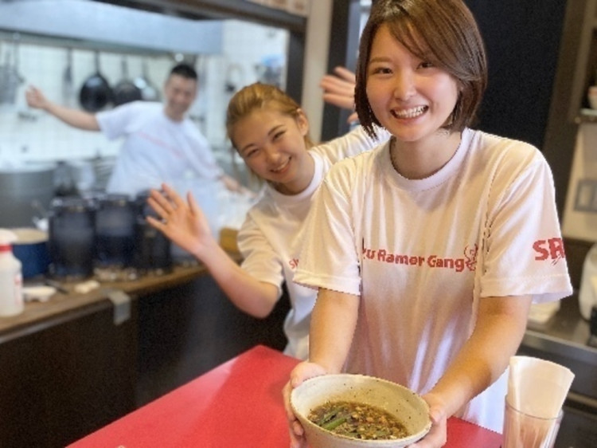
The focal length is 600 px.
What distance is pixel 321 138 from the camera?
8.24ft

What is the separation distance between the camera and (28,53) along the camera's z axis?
3.20 meters

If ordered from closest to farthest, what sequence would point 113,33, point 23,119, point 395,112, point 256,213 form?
point 395,112, point 256,213, point 113,33, point 23,119

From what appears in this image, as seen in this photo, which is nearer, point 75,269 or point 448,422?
point 448,422

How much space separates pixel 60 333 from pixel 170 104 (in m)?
1.51

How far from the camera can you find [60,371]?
1.54m

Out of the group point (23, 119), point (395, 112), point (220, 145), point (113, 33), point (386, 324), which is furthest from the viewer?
point (220, 145)

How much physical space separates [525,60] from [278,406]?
1.55m

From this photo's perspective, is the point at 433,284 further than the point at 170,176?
No

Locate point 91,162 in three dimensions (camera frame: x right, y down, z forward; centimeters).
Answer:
(-122, -36, 353)

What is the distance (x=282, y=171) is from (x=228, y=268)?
0.27 m

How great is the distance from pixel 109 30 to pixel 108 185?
0.84 meters

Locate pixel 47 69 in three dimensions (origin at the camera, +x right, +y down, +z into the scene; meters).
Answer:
(-1.39, -0.85, 3.31)

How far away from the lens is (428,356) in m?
1.06

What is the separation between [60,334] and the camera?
1.52 meters

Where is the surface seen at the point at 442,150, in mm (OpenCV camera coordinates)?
(239, -122, 992)

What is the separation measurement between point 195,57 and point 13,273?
2.63 metres

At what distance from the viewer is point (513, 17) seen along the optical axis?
2.04 meters

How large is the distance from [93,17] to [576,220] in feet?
6.69

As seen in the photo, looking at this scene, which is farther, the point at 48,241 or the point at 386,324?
the point at 48,241

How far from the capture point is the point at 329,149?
1.60 metres

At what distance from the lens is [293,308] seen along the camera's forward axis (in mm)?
1546

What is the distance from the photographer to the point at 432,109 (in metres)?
0.90
